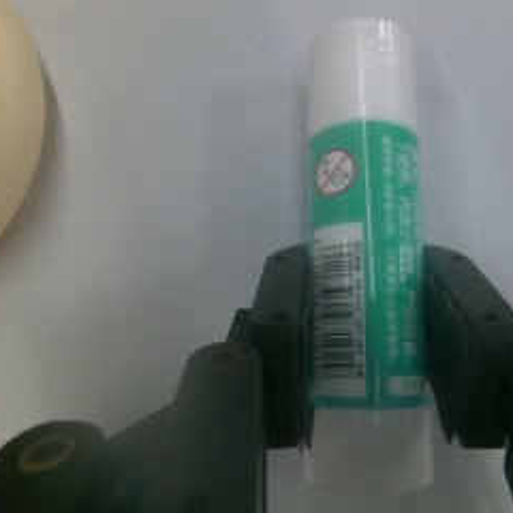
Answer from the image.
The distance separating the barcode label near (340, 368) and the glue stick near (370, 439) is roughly 1 centimetre.
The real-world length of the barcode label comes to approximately 3 centimetres.
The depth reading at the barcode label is 7 centimetres.
